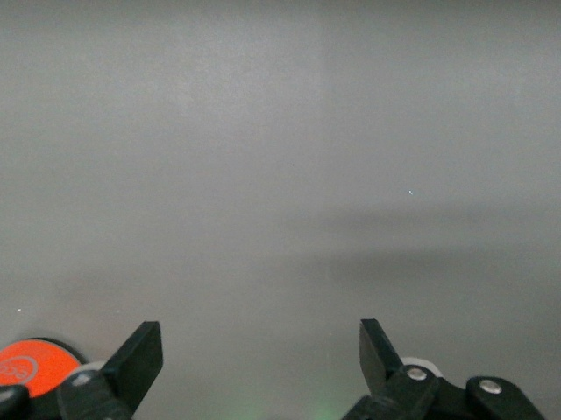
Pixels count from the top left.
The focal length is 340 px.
If you measured from the camera, would the surface at (60, 274) or the surface at (60, 39) be closer?
(A) the surface at (60, 39) (B) the surface at (60, 274)
A
Quick one: depth of the surface at (245, 184)?
(A) 28.7 cm (B) 54.8 cm (C) 15.0 cm
B
Distance from the surface at (263, 203) to the surface at (87, 24)?
(A) 37.6 cm (B) 21.9 cm
A
Distance, the surface at (245, 184) to the surface at (60, 274)?
(A) 64.6 cm (B) 111.3 cm (C) 37.5 cm
C
Let me know the depth of the surface at (81, 220).
(A) 57.5 cm (B) 29.1 cm
A
The surface at (263, 203) — depth?
(A) 55.4 cm (B) 28.3 cm
A
